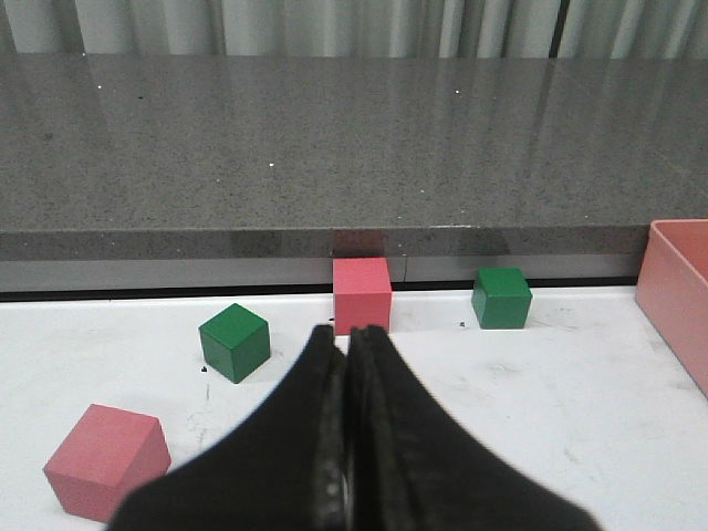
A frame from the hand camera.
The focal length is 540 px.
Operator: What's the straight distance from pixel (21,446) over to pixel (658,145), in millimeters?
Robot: around 846 mm
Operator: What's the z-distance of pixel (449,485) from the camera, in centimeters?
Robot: around 6.3 cm
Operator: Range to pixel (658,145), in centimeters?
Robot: around 78.3 cm
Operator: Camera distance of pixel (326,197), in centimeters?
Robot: around 64.0 cm
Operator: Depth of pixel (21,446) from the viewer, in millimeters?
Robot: around 467 mm
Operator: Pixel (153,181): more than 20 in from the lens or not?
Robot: yep
